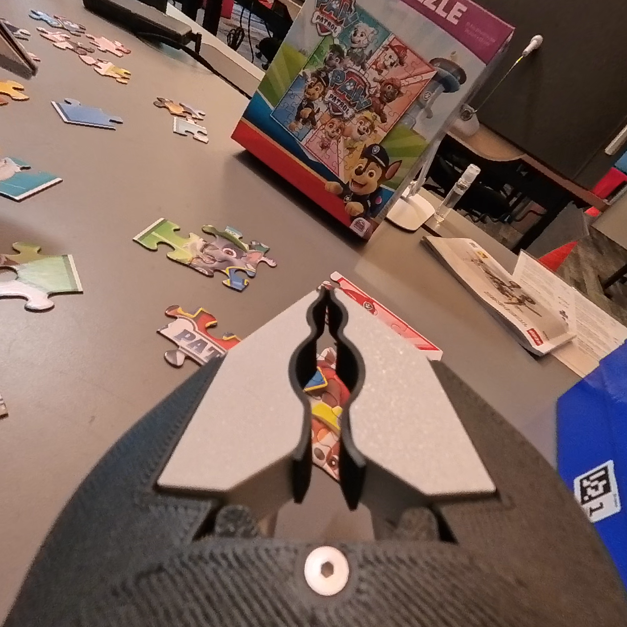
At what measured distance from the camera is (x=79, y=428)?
0.503ft

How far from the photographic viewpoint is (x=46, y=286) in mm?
193

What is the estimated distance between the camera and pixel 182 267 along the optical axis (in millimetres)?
246

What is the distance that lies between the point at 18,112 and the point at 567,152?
1.561ft

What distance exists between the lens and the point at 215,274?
0.256m

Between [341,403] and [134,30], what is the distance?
2.010 ft

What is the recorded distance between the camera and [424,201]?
1.882ft

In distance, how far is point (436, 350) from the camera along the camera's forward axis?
0.995 feet

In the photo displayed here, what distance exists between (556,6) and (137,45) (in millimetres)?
500

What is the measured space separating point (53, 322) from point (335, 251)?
0.233m

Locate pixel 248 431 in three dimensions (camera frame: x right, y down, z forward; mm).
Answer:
(-13, 25, 75)

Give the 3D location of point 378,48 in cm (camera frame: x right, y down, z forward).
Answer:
(6.1, -24.2, 33.4)

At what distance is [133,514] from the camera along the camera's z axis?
61 mm

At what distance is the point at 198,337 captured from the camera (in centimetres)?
21.1

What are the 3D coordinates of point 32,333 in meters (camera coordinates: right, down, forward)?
(-0.131, 0.010, 0.173)

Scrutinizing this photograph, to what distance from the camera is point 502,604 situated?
0.045 metres

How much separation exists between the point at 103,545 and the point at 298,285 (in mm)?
238

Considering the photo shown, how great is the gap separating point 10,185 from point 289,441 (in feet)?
0.862
